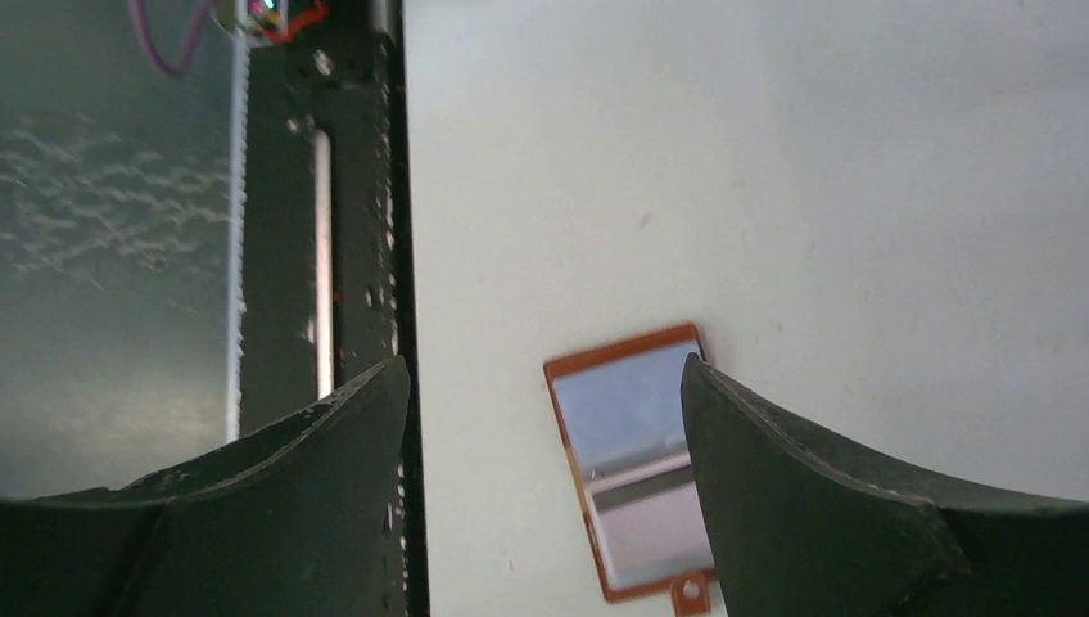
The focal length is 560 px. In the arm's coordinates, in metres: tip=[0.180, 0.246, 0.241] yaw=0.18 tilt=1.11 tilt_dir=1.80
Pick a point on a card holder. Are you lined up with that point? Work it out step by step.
Card holder: pixel (614, 382)
Spot straight below the gripper: (582, 405)
Gap right in the image ~ 0.021 m
Gap up in the image ~ 0.014 m
Image right, in the arm's axes = (cos(yaw), sin(yaw)) = (cos(0.18), sin(0.18)) = (0.984, 0.179)
Image up, in the arm's axes = (-sin(yaw), cos(yaw)) = (-0.179, 0.984)
Move = gap right * image right + gap up * image up = 0.021 * (0.984, 0.179) + 0.014 * (-0.179, 0.984) = (0.018, 0.018) m
New position = tip + move = (0.180, 0.246) + (0.018, 0.018) = (0.198, 0.264) m
Length of the move = sqrt(0.018**2 + 0.018**2) = 0.025 m
Lined up (within 0.02 m)? 0.025 >= 0.02, so no
